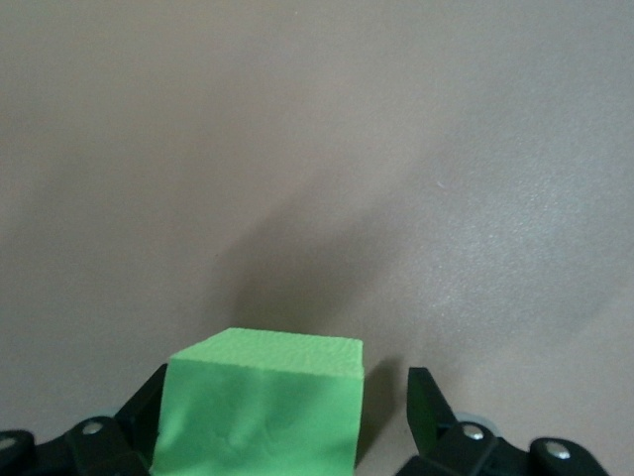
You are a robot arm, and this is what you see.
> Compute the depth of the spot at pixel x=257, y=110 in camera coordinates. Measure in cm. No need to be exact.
18 centimeters.
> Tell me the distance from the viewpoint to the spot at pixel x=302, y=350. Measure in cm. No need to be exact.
14 centimeters.
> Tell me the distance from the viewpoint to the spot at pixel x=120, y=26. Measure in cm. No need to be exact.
19 centimeters.
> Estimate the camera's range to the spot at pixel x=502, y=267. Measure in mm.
164 millimeters.
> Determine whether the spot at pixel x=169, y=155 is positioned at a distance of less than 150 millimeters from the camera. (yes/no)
No.
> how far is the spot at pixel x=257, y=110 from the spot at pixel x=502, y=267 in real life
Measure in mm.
132 millimeters.
